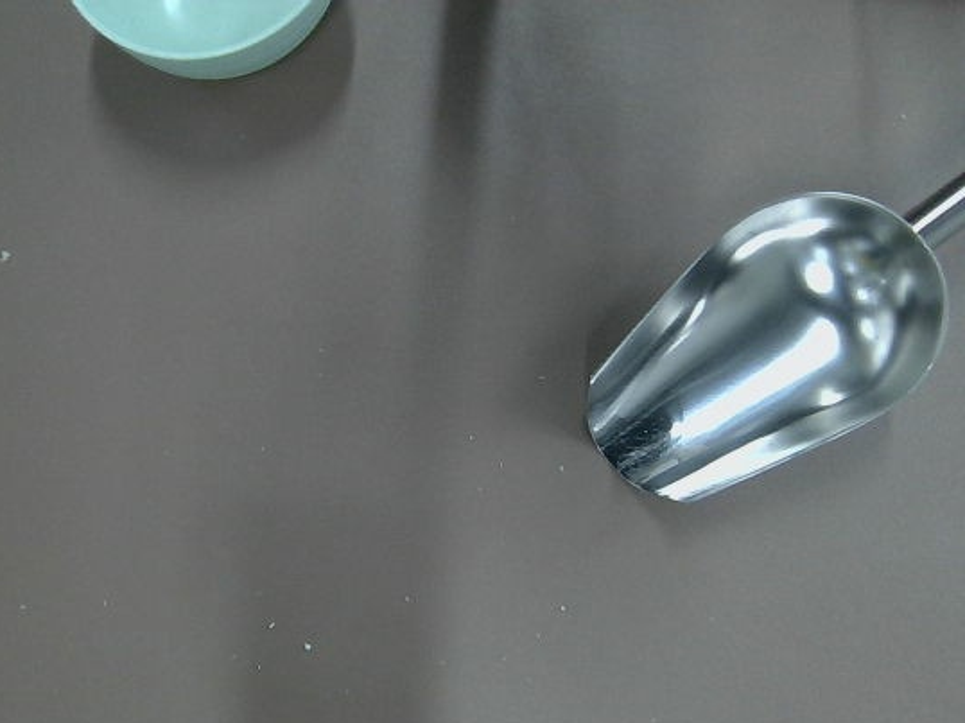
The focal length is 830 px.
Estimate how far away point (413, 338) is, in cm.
39.5
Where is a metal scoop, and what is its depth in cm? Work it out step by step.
Location: (804, 323)
Opposite edges: (741, 225), (838, 435)
Size in pixels = sqrt((838 - 741)**2 + (435 - 225)**2) = 231 px
True size ~ 9.6 cm
Distance from the camera = focal length * true size / size in pixels = 830 * 9.6 / 231 = 34.5 cm
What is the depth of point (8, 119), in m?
0.43
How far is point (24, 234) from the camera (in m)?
0.42
